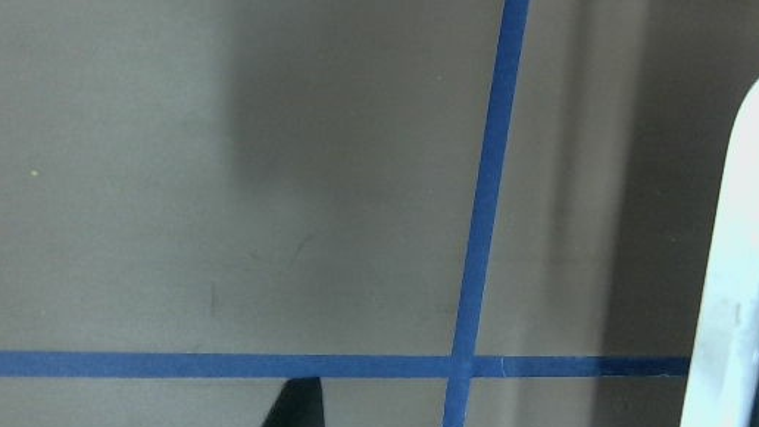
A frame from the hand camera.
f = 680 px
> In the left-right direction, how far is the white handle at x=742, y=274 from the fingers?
right: 4.1 centimetres
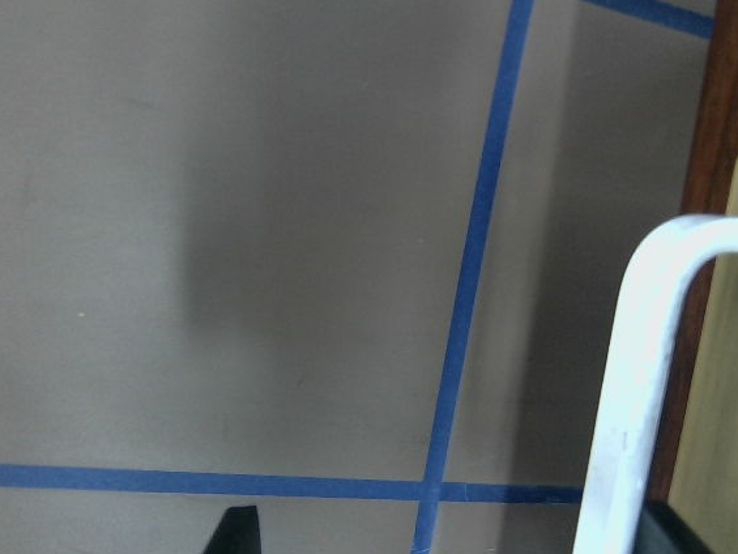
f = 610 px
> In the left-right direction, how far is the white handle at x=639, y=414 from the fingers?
right: 4.0 centimetres
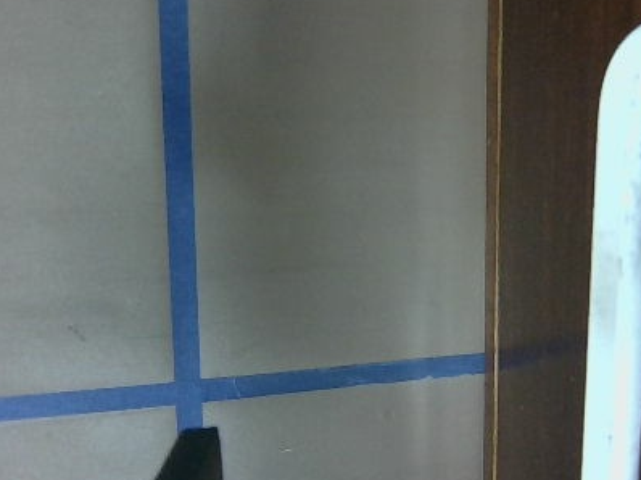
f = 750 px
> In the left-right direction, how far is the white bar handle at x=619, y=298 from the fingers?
right: 3.6 centimetres
